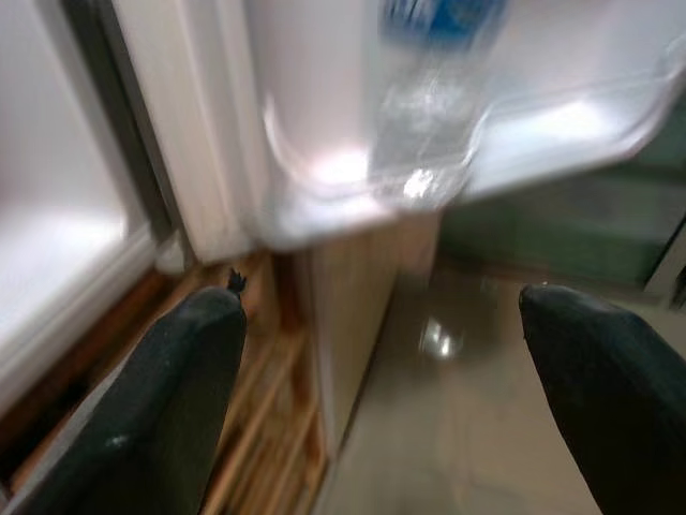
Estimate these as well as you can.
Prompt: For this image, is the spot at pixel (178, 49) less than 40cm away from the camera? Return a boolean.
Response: true

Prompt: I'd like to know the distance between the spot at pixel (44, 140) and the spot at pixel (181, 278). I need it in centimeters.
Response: approx. 12.8cm

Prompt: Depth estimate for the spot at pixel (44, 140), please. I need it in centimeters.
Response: approx. 29.0cm

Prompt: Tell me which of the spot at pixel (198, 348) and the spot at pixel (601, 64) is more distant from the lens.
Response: the spot at pixel (601, 64)

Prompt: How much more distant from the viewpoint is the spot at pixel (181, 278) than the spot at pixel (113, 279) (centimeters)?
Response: approx. 4.3cm

